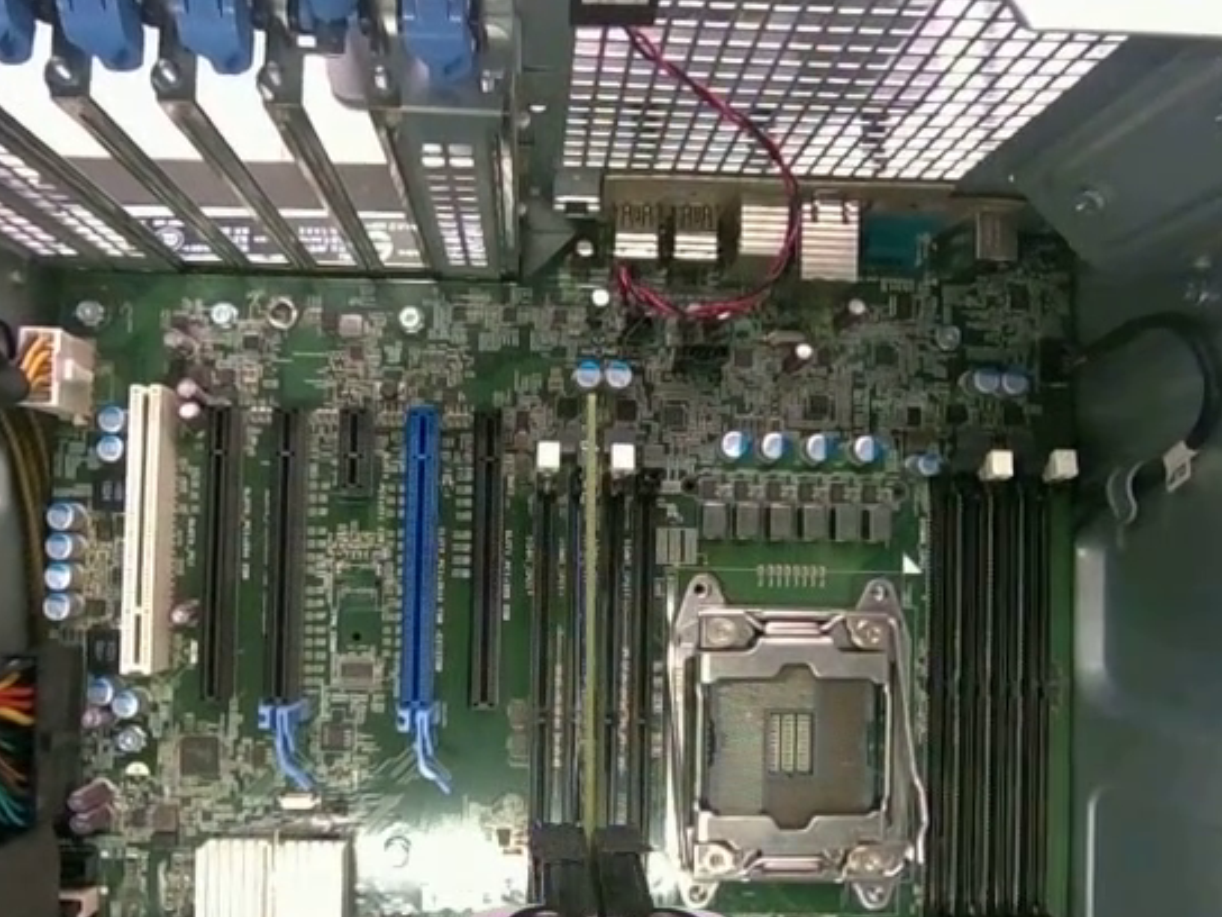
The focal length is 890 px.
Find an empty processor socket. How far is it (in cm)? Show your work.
Location: (787, 736)
Edge pixels: (797, 610), (797, 879)
Size in pixels = 879 - 610 = 269 px
Real size: about 8.3 cm
Depth = focal length * real size / size in pixels = 890 * 8.3 / 269 = 27.5 cm
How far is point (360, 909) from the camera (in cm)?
27.1
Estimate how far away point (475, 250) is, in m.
0.25
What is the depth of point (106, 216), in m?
0.23
